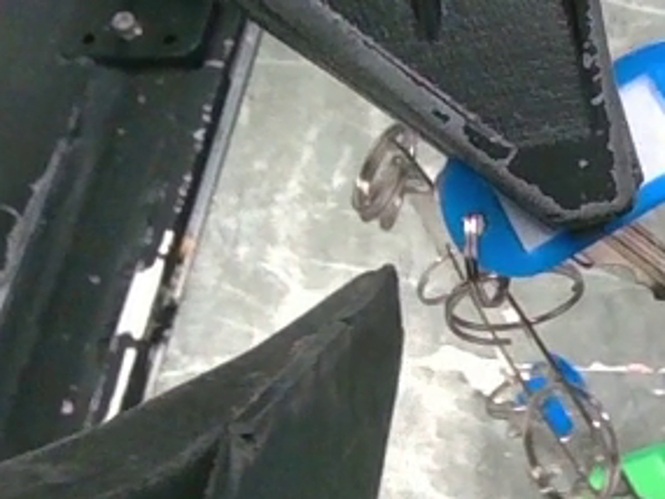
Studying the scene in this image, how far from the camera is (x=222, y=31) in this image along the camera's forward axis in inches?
19.78

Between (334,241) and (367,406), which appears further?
(334,241)

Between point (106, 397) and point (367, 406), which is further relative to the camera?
point (106, 397)

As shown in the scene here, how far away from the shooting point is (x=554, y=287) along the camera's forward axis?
0.39m

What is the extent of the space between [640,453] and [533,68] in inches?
9.65

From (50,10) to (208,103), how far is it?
0.11 meters

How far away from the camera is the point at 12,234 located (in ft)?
1.55

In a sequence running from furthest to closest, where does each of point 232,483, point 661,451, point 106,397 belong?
1. point 106,397
2. point 661,451
3. point 232,483

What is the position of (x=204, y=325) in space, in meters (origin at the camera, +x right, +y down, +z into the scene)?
(-0.047, 0.029, 0.430)

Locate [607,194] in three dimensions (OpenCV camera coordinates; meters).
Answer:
(0.038, -0.007, 0.135)

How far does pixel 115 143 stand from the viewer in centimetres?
48.8

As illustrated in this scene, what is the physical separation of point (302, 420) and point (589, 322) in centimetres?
29.5

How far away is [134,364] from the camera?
0.43 m

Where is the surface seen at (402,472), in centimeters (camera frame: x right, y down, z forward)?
(2.7, 8.0, 37.6)

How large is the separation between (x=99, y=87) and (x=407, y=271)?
0.18 m

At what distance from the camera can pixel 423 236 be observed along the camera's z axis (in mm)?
420

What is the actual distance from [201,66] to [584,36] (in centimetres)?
37.8

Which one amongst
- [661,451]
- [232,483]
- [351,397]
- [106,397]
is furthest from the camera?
[106,397]

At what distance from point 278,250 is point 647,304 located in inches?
6.05

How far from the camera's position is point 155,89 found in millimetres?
497

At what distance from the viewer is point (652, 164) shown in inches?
5.52

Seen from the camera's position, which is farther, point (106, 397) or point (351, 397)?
point (106, 397)

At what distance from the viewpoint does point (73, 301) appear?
454mm
